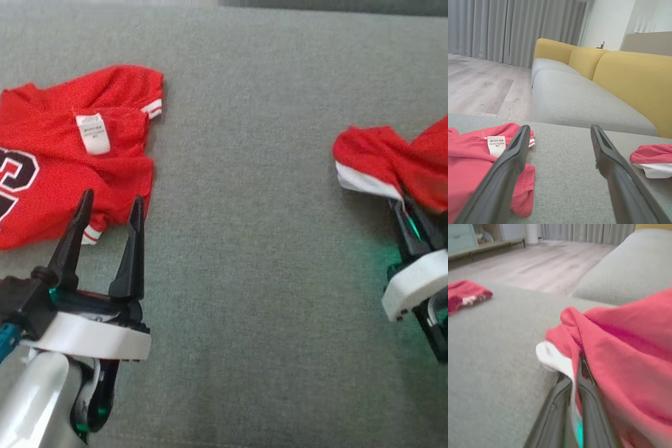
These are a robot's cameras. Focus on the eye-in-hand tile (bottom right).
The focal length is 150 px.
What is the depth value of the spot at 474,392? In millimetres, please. Roughly 153 mm.
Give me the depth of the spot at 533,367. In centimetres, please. Roughly 17.1 cm.
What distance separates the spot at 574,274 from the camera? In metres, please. Roughly 1.623 m.
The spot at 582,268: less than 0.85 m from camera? No.
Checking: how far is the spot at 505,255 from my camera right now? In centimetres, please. Roughly 236.7 cm.
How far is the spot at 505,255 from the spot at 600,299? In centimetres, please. Roughly 236.1 cm.
